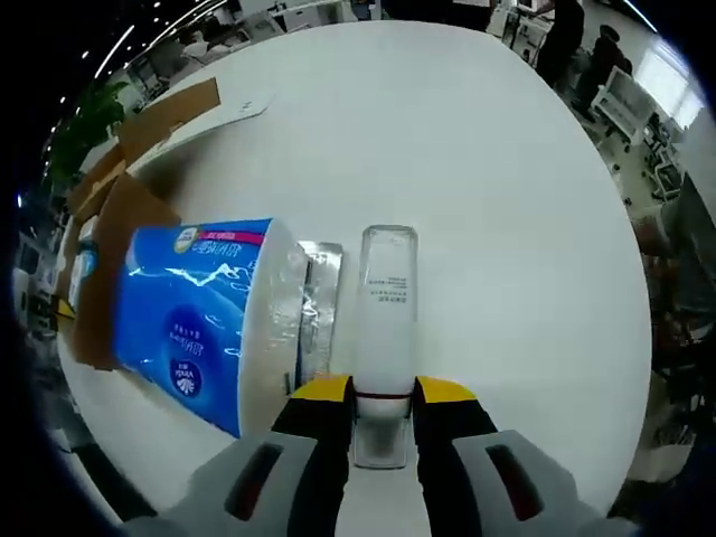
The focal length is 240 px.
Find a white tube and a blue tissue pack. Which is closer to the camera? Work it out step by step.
White tube: at (386, 308), depth ~ 9.9 cm
Blue tissue pack: at (196, 313), depth ~ 7.3 cm
Comparison: 7.3 < 9.9
Closer to the camera: blue tissue pack
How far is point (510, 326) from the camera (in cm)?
12.9
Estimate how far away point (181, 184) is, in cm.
19.2
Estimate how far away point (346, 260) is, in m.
0.15
